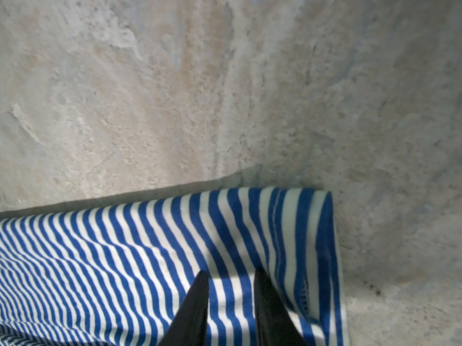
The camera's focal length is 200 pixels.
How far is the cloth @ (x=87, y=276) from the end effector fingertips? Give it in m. 0.10 meters.
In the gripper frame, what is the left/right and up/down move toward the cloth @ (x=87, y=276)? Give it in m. Left: 0.09 meters, down: 0.03 meters.
